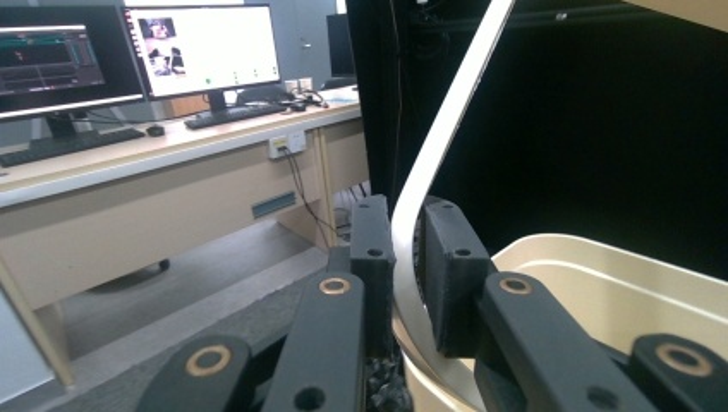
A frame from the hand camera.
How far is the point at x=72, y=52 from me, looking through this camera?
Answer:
About 1.332 m from the camera.
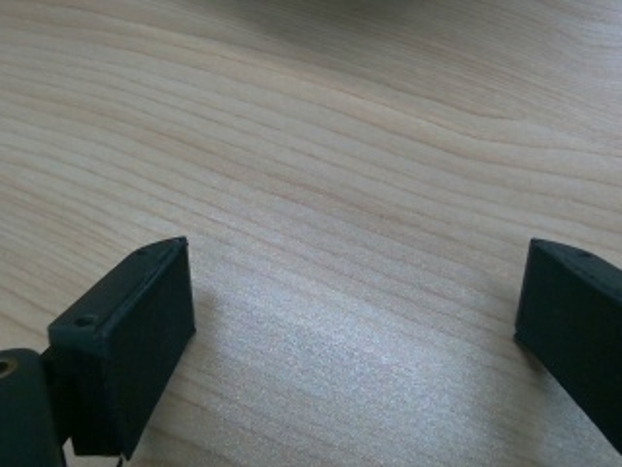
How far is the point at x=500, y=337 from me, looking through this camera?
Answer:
About 0.103 m from the camera.
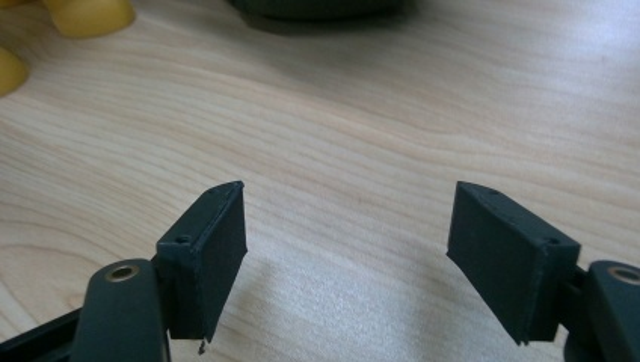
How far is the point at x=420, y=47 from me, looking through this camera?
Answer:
About 0.191 m from the camera.
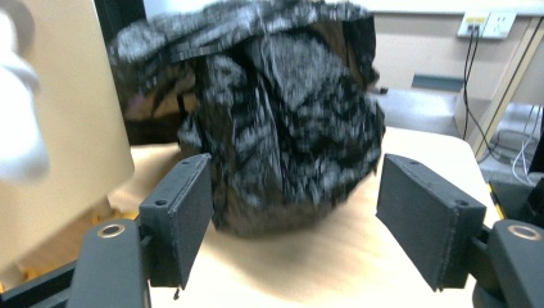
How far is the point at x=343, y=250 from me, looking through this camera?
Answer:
About 0.260 m from the camera.
